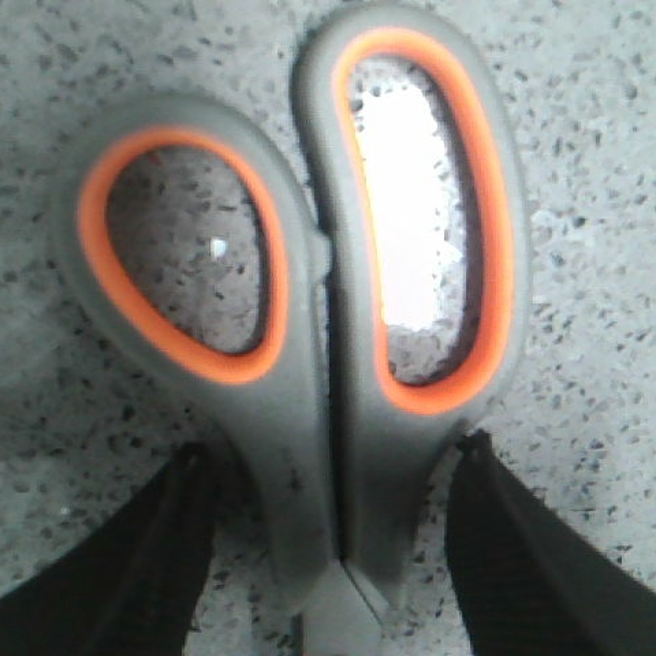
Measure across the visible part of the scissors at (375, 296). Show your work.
Physical span ≈ 6.5 cm
Edges: (204, 406), (521, 204)
Span in pixels = √((521 − 204)² + (406 − 204)²) = 376 px
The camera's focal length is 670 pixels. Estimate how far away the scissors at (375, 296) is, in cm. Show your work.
Depth = focal length × physical span / span in pixels = 670 × 6.5 / 376 = 11.6 cm
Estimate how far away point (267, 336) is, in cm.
11.6
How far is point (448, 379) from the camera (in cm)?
12.4
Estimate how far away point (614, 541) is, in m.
0.138
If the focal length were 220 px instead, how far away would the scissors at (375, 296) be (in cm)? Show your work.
Depth = focal length × physical span / span in pixels = 220 × 6.5 / 376 = 3.8 cm
